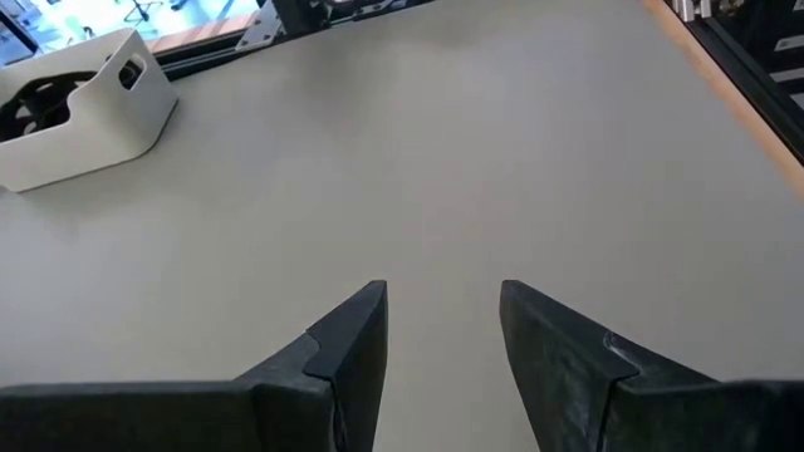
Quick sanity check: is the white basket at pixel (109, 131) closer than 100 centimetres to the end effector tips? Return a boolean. true
